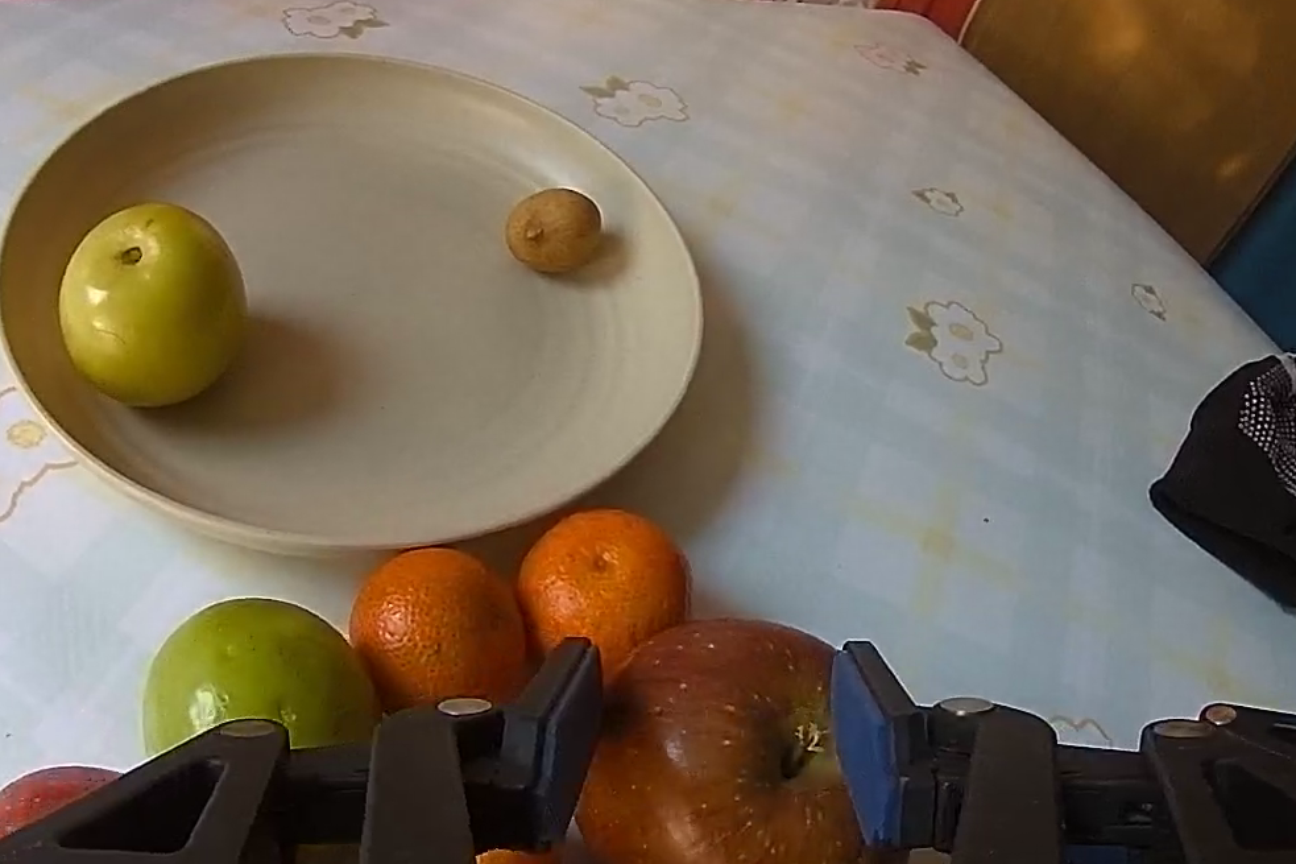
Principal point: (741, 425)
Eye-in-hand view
How is the red apple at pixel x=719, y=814 positioned relative to the camera? Give its x, y, z in millimetres, where the axes are x right, y forward, z up.
1, 142, -58

